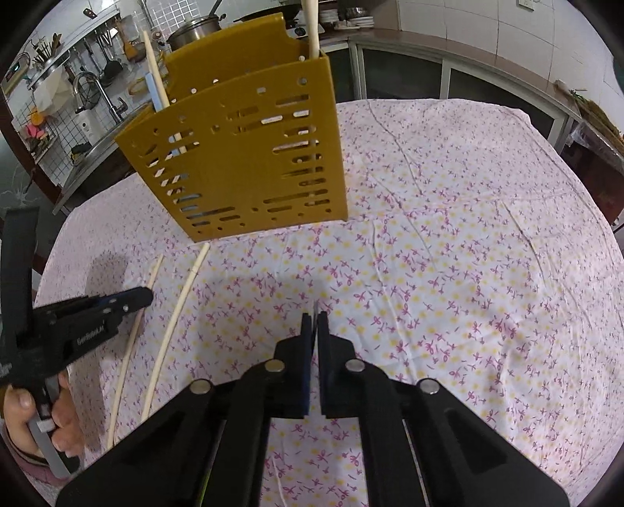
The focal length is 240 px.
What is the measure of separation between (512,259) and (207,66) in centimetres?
29.5

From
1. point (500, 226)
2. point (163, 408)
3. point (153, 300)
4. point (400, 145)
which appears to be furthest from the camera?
point (400, 145)

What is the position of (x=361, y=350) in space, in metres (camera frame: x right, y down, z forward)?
(0.030, 0.060, 0.142)

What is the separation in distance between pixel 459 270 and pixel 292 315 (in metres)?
0.125

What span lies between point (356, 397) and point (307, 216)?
14.9 cm

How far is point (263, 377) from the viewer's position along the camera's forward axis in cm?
7.2

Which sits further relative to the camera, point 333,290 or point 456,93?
point 456,93

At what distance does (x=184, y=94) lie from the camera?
154 mm

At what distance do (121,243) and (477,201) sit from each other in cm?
40.5

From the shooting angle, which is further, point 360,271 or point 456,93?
point 456,93

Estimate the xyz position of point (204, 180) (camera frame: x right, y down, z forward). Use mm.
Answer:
(-79, -55, 156)

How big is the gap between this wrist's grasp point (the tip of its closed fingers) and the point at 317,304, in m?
0.030

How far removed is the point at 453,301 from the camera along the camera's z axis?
144 millimetres

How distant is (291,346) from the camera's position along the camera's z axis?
95 mm

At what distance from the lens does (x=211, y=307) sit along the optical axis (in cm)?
17.5

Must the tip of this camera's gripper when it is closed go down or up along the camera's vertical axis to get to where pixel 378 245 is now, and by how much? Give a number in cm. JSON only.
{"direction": "up", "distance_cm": 4.4}

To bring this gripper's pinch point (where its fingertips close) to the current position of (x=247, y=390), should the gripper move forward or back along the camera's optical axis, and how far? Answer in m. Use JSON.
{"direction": "back", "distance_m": 0.064}

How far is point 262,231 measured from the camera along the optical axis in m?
0.207

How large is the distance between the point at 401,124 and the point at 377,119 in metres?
0.032

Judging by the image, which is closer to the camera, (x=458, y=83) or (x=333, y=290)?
(x=333, y=290)

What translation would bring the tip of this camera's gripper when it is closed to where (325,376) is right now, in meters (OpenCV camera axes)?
(0.003, 0.006, -0.051)

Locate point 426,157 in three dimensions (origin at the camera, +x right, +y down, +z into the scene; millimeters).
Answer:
(121, -105, 220)

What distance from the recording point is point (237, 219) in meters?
0.193

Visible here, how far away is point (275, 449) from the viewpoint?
0.114 m

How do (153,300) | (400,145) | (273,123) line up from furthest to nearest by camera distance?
(400,145), (153,300), (273,123)

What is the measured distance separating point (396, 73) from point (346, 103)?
3.019 feet

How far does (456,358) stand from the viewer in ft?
0.408
